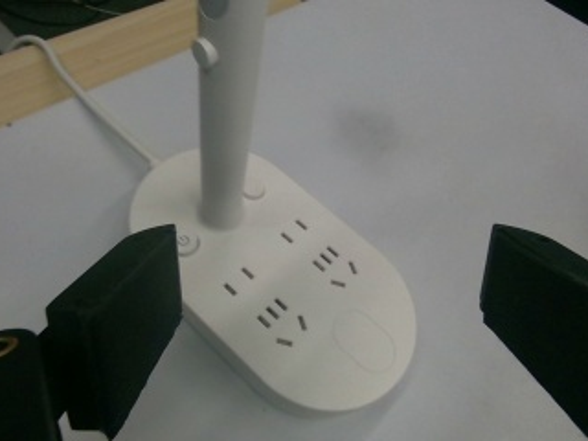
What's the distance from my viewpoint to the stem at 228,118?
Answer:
Approx. 0.153 meters
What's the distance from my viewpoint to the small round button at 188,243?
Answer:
Approx. 0.211 meters
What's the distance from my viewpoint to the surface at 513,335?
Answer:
Approx. 0.088 meters
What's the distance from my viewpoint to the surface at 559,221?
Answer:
Approx. 0.311 meters
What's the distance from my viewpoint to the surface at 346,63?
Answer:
Approx. 0.364 meters
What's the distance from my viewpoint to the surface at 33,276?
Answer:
Approx. 0.221 meters
